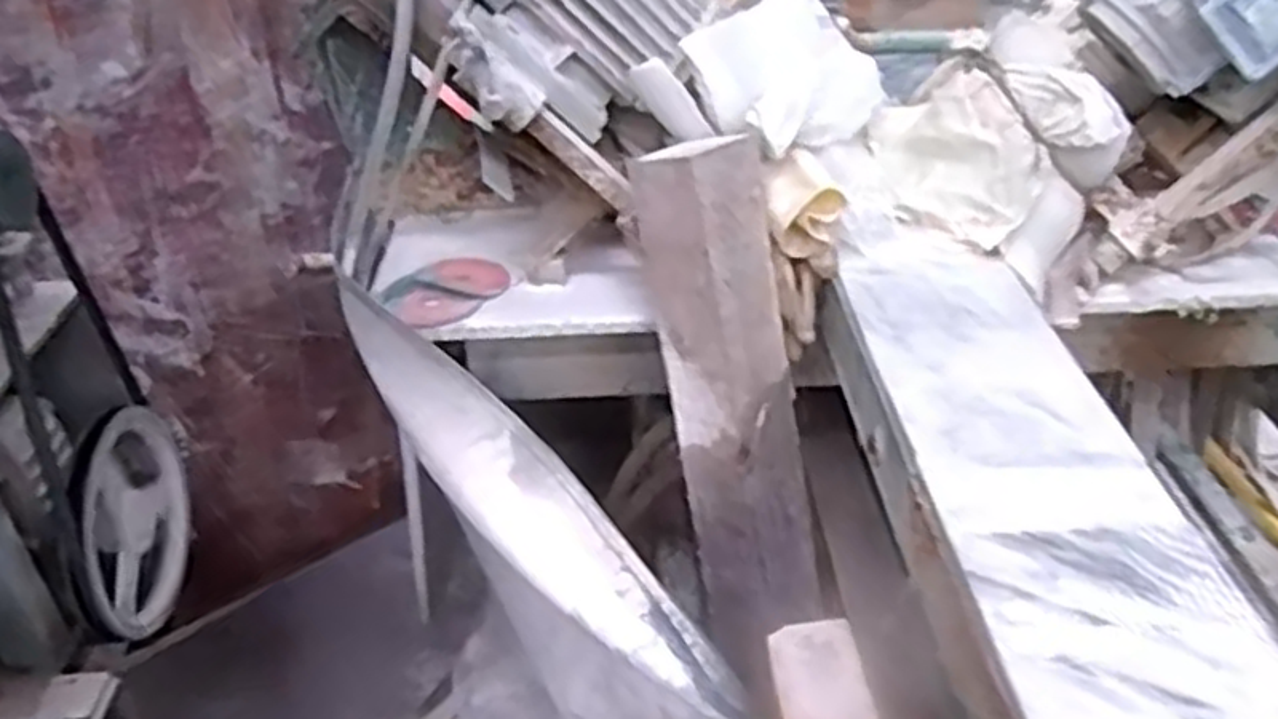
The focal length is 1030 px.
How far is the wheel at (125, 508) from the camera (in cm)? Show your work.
Endpoints: (133, 404), (133, 641)
Physical size ≈ 21.9 cm
Size in the image = 641 − 404 = 237 px
Depth = focal length × physical size ÷ size in the image = 1030 × 21.9 ÷ 237 = 95.2 cm
